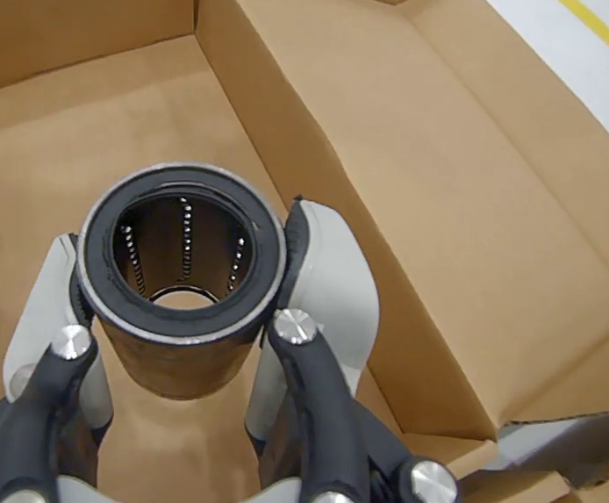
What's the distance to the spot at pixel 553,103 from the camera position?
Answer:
14.3 inches
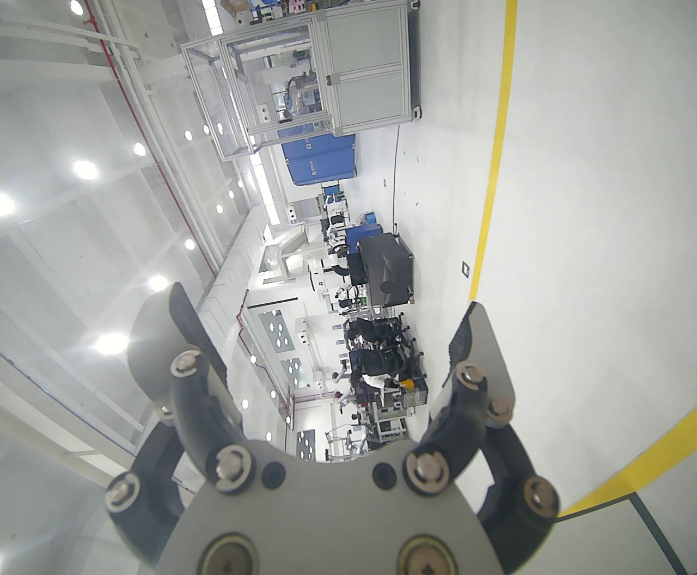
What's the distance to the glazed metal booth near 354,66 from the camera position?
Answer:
69.5 inches
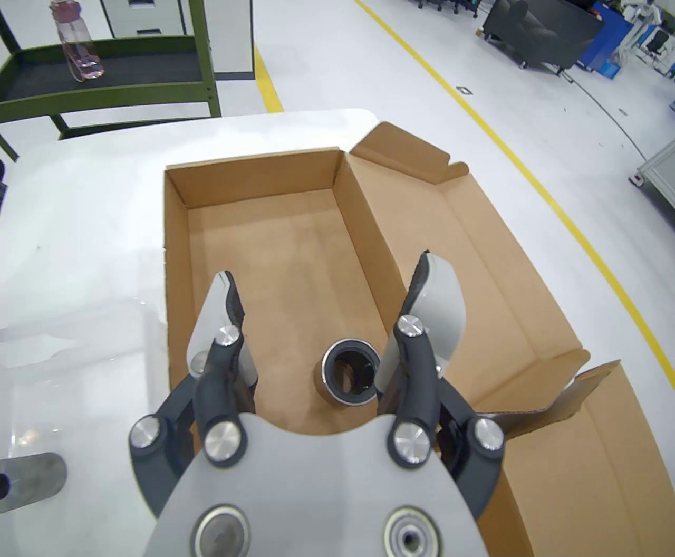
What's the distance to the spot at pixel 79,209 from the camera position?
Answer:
12.5 inches
